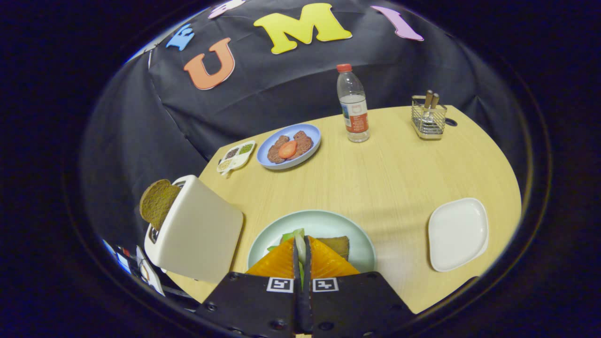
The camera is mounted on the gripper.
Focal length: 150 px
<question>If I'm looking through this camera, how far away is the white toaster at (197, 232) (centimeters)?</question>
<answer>17.9 cm or so.</answer>
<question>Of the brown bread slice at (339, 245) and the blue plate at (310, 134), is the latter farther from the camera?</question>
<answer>yes</answer>
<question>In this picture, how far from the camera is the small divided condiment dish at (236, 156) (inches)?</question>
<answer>It's about 20.4 in away.</answer>
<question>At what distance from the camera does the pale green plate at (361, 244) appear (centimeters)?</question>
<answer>Roughly 18.4 cm.</answer>
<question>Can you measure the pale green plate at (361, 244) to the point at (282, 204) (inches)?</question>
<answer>About 7.4 in.</answer>
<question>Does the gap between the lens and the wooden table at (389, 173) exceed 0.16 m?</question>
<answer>yes</answer>
